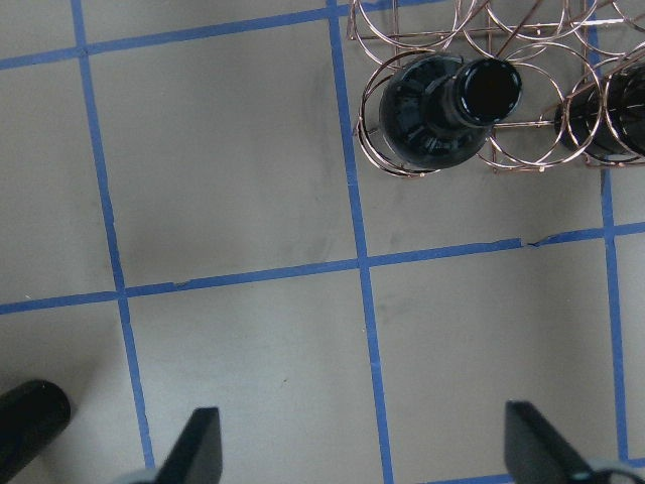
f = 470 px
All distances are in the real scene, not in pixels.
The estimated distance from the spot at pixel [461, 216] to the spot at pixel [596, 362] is 7.8 in.
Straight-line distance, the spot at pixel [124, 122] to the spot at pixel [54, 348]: 9.5 in.
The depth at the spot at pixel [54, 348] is 18.8 in.
